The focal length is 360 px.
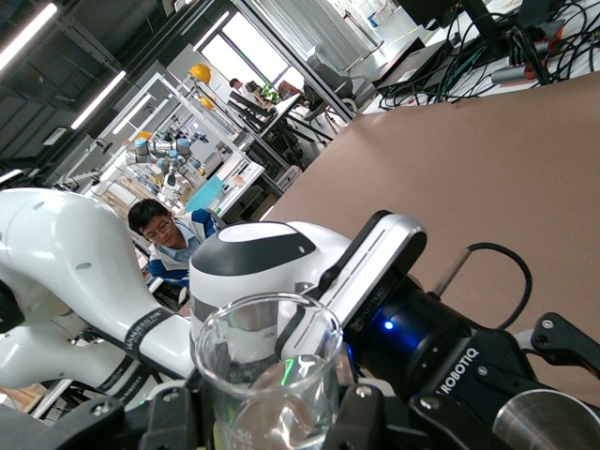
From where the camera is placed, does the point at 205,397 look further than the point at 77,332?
No

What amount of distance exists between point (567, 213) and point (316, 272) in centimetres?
33.3

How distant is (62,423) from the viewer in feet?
0.33

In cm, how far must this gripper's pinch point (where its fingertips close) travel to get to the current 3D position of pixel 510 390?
14.1

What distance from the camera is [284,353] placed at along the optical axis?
15.5 centimetres

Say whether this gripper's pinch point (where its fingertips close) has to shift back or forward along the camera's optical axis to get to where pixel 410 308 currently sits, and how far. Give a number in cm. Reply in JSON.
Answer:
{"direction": "forward", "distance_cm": 8.4}

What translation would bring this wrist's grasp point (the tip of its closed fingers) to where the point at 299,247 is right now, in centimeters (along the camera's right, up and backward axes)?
(0.8, 4.0, -17.3)

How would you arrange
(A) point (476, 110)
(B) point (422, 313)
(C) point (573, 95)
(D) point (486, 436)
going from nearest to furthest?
(D) point (486, 436)
(B) point (422, 313)
(C) point (573, 95)
(A) point (476, 110)

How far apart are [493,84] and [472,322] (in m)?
0.75

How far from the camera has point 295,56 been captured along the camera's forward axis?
4.510 feet

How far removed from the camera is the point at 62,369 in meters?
0.71

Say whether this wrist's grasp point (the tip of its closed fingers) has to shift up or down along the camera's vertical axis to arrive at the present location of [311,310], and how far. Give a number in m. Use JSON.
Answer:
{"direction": "up", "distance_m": 0.025}

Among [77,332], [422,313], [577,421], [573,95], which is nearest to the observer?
[577,421]

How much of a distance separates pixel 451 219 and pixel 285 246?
0.36 m

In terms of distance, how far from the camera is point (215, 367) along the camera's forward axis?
0.457 ft

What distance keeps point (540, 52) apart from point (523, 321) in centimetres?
60.1

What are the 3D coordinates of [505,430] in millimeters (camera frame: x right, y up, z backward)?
(83, -83, -146)

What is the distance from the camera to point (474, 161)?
0.65 meters

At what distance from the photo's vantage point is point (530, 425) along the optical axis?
5.62 inches

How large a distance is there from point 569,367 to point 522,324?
63mm

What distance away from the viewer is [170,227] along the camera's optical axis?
1.82 m

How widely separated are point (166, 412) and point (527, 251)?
46.1 cm

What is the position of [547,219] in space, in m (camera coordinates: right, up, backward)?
(0.308, 0.008, -0.451)

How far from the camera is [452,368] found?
0.23 metres

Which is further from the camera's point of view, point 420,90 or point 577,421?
point 420,90

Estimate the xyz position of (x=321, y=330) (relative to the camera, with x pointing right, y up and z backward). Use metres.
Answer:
(0.008, -0.042, -0.146)
